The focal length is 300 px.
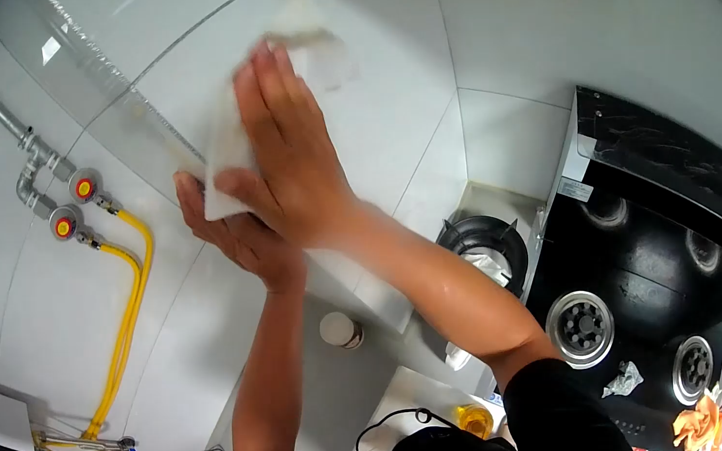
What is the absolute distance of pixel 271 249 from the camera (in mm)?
280

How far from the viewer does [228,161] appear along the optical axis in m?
0.207

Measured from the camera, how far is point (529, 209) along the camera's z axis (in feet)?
2.758

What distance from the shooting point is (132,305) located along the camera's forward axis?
48.0cm

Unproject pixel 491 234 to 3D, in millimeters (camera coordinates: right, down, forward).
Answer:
(365, 19, 782)

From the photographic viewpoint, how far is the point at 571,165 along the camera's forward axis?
49.1 centimetres

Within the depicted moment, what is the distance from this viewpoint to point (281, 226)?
0.248m

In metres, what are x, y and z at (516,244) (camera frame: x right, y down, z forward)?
(0.395, 0.041, 0.682)

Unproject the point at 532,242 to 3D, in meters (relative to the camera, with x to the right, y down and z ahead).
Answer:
(0.510, 0.040, 0.781)

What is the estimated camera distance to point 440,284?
0.937ft

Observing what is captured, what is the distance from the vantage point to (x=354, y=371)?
88.2 cm

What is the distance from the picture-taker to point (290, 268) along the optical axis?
0.300m

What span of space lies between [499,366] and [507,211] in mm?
672

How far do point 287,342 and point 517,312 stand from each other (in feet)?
0.884
